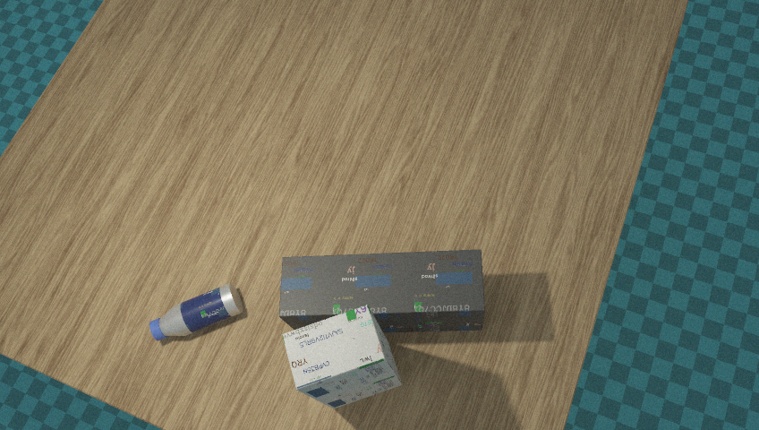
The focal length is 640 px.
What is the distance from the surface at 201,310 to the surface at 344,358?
30.4 cm
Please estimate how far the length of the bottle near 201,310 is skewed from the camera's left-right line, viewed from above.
21°
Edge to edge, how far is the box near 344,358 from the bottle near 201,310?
13.6 cm
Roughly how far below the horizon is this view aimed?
67°
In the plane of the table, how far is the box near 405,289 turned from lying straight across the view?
0°
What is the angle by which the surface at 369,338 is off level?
0°
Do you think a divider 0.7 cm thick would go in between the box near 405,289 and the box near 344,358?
yep
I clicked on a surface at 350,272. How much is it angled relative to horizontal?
0°
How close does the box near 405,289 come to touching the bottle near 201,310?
8.3 cm
